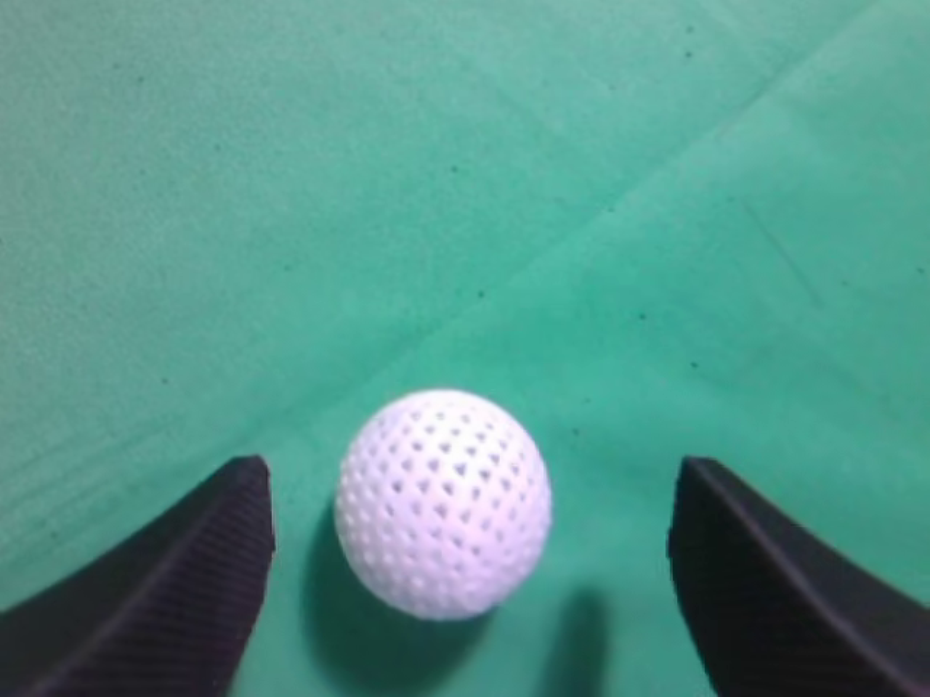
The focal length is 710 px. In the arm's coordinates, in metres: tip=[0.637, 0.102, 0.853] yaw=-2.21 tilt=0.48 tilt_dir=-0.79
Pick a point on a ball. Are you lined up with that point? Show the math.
Ball: at (443, 503)
Spot straight below the gripper: (478, 511)
Offset right in the image ≈ -0.006 m
Offset up in the image ≈ 0.002 m
Image right, in the arm's axes = (cos(yaw), sin(yaw)) = (cos(-2.21), sin(-2.21)) = (-0.597, -0.803)
Image up, in the arm's axes = (-sin(yaw), cos(yaw)) = (0.803, -0.597)
Move = offset right × image right + offset up × image up = -0.006 × (-0.597, -0.803) + 0.002 × (0.803, -0.597) = (0.005, 0.004) m
Target = tip + move = (0.637, 0.102) + (0.005, 0.004) = (0.642, 0.106) m
Length of the move = √(0.005² + 0.004²) = 0.006 m
Lined up (within 0.02 m)? 0.006 < 0.02, so yes
